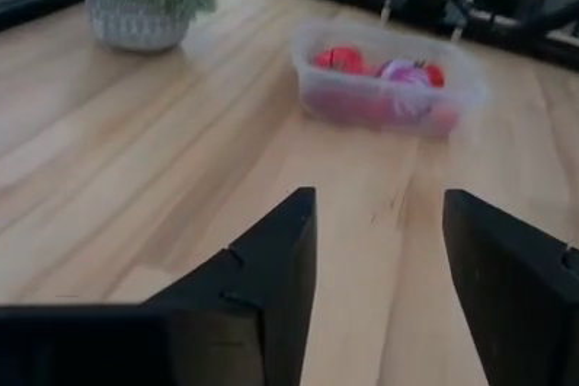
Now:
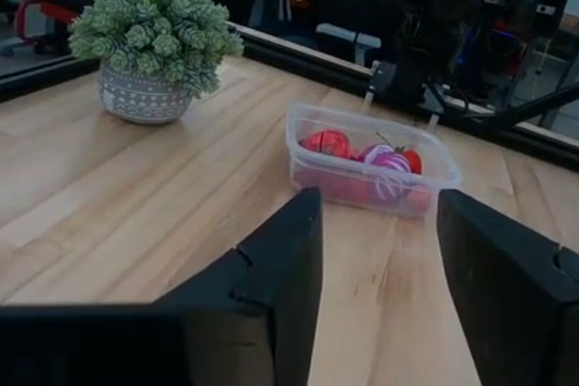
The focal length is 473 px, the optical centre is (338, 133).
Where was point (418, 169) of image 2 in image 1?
[440, 84]
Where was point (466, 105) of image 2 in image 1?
[492, 17]
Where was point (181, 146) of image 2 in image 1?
[180, 73]
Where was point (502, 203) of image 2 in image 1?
[533, 119]
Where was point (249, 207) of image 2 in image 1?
[256, 134]
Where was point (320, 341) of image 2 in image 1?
[336, 271]
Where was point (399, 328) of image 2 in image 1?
[422, 254]
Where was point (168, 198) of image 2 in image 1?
[167, 129]
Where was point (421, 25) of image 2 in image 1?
out of view
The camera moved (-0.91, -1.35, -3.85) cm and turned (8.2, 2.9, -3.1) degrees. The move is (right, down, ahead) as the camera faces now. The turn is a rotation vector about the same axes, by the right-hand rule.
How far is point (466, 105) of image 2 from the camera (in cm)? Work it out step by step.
In image 1: (492, 17)
Lens distortion: small
Without the rotation = (492, 17) rotated by (-8.2, -2.9, 3.1) degrees = (467, 95)
Parallax in y = 95 - 105 = -10 px
Pixels from centre = 95 - 133 = -38 px
Depth = (focal length * move down - pixels from centre * move ahead) / parallax = (473 * (-1.35) - (-38) * (-3.85)) / (-10) = (-638.55 - 146.3) / (-10) = -784.85 / (-10) = 78.5 cm
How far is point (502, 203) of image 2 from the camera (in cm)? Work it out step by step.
In image 1: (533, 119)
Lens distortion: small
Without the rotation = (533, 119) rotated by (-8.2, -2.9, 3.1) degrees = (506, 196)
Parallax in y = 196 - 203 = -7 px, too small to triangulate
Depth by eye ≈ 55.3 cm
